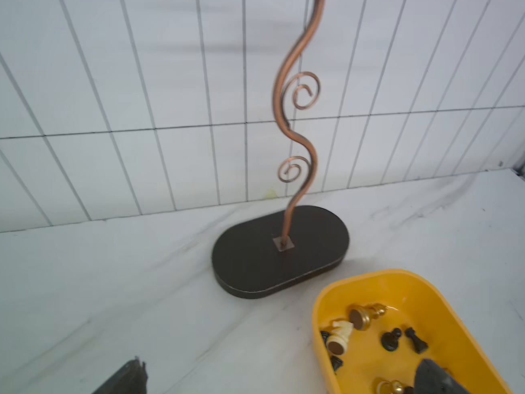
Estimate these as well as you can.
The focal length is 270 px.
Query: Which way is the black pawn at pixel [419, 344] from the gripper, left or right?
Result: right
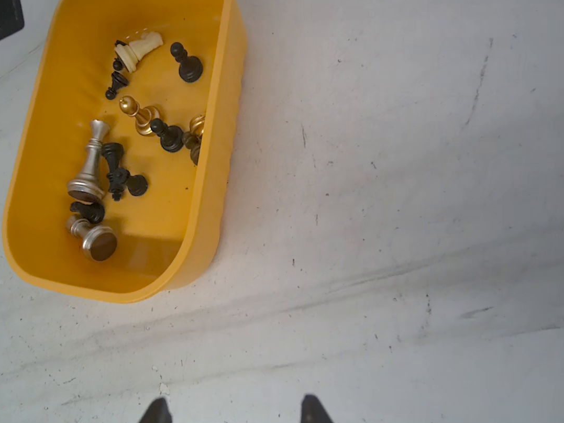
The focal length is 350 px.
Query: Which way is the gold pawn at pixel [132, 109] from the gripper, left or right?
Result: left
